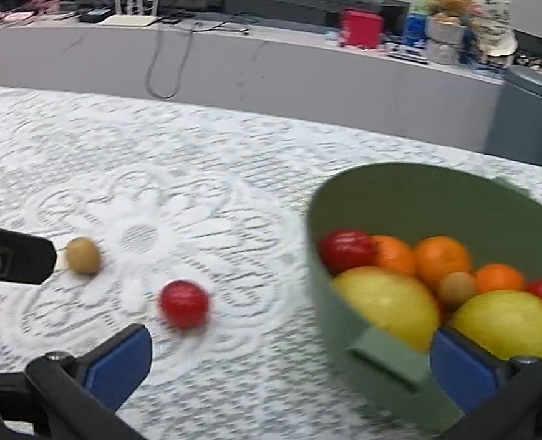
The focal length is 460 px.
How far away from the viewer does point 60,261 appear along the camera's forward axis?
0.314 m

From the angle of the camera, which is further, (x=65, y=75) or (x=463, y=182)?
(x=65, y=75)

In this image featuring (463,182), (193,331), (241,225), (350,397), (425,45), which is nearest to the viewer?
(350,397)

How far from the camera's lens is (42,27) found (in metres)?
1.555

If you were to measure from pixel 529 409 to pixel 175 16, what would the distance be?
186.4 centimetres

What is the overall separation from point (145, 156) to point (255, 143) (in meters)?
0.124

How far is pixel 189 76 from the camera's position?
160.1 centimetres

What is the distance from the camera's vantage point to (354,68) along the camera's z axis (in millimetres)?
1516

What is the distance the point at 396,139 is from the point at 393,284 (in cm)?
37.3

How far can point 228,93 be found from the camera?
1.617 m

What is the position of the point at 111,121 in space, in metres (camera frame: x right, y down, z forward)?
(-0.193, -0.118, 0.534)

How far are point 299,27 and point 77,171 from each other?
4.867 ft

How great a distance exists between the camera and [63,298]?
28.5 cm

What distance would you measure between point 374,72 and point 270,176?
1.208 meters

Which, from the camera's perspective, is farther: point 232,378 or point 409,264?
point 409,264

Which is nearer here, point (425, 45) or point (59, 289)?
point (59, 289)

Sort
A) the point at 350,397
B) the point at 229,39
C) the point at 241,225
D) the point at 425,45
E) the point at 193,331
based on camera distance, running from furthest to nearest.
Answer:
the point at 425,45, the point at 229,39, the point at 241,225, the point at 193,331, the point at 350,397

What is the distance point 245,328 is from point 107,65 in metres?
1.591

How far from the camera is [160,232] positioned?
1.172ft

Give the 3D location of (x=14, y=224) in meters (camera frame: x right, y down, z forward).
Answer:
(-0.211, 0.003, 0.343)

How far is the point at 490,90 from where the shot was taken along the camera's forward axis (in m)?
1.469

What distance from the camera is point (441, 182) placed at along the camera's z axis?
320 mm

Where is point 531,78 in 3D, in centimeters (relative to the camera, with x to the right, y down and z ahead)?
(81.1, -44.7, 125.3)
